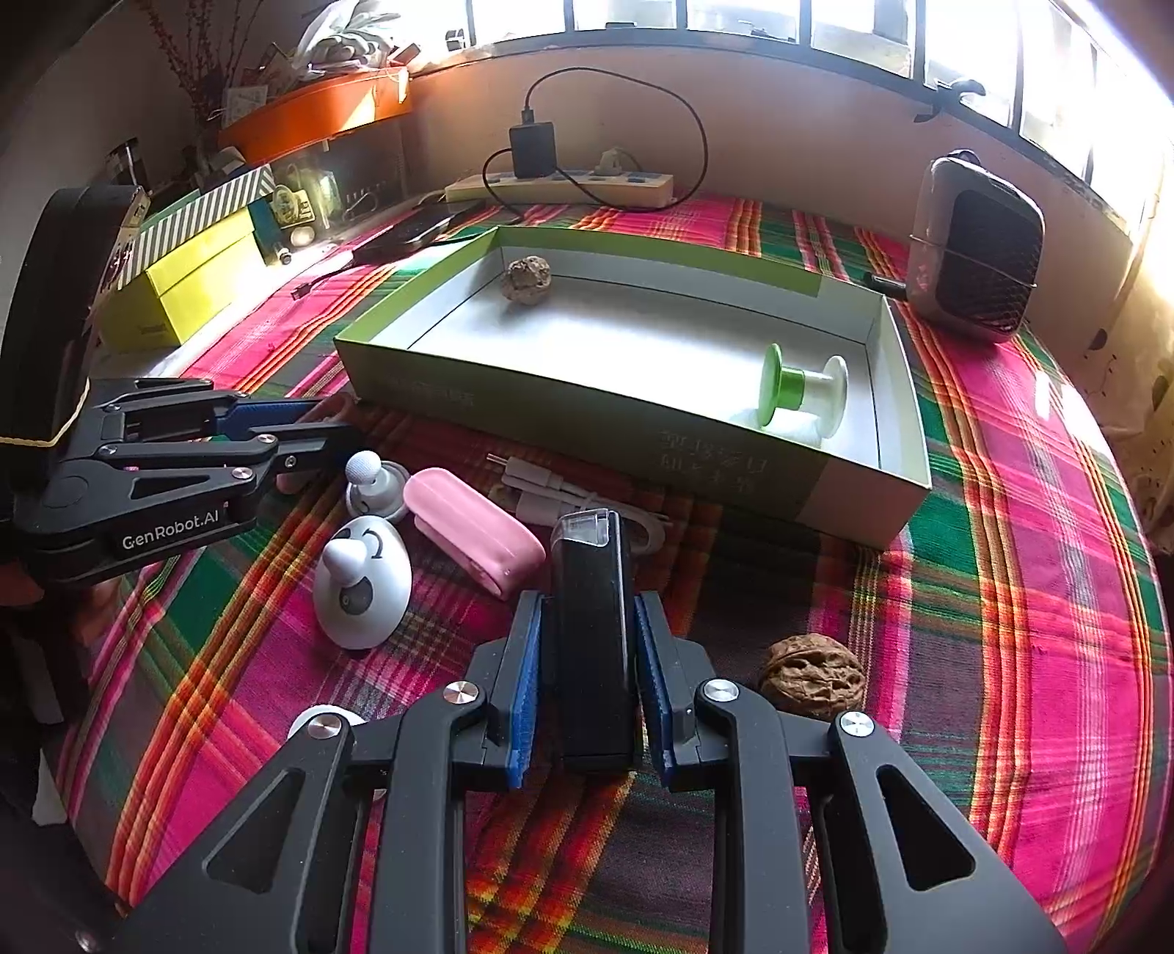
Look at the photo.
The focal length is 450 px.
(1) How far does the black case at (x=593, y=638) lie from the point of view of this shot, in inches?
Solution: 3.9 in
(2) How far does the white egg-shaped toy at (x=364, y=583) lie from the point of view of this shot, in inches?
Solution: 4.6 in
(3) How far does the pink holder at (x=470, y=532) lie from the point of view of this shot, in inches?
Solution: 4.9 in
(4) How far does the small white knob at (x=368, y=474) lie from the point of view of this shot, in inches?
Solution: 5.2 in
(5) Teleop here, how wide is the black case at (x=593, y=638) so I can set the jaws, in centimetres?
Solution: 1.9 cm
